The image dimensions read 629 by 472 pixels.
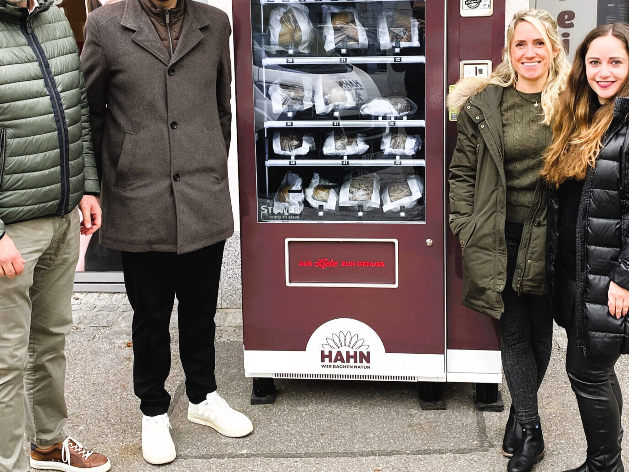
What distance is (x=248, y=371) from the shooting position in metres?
3.83

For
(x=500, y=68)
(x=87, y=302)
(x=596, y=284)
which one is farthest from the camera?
(x=87, y=302)

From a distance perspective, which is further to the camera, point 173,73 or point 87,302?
point 87,302

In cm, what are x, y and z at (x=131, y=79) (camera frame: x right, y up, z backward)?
(-74, 63, -319)

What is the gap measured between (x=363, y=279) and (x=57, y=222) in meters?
1.41

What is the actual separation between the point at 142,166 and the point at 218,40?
0.66 meters

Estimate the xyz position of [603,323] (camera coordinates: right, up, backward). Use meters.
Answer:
(1.00, -0.30, -2.74)

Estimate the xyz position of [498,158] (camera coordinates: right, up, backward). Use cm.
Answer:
(72, 30, -310)

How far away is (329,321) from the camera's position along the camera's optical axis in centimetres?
375

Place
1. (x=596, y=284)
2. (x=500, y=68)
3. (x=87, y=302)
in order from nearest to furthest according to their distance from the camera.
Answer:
(x=596, y=284)
(x=500, y=68)
(x=87, y=302)

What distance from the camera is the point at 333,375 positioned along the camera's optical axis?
12.5ft

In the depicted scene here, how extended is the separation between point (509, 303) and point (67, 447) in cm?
193

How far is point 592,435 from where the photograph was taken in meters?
2.93

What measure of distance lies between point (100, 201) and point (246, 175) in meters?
0.66

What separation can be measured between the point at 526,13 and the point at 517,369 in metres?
1.43

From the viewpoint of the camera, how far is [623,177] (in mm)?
2646

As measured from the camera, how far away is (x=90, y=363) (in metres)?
4.48

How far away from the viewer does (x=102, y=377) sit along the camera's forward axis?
429cm

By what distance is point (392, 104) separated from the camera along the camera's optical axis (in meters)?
3.69

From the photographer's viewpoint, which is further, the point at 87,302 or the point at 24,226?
the point at 87,302

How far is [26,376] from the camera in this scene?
3.22 meters

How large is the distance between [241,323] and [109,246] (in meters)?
1.84
